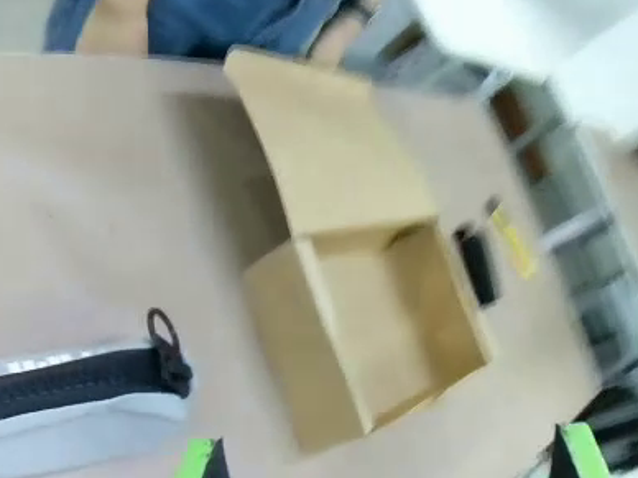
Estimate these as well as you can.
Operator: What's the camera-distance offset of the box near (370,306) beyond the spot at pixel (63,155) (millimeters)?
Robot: By about 182 millimetres.
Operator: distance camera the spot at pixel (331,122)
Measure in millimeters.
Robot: I'd estimate 615 millimetres.
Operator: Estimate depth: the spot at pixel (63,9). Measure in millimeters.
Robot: Roughly 745 millimetres.
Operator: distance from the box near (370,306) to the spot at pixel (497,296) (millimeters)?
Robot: Roughly 253 millimetres in a straight line.
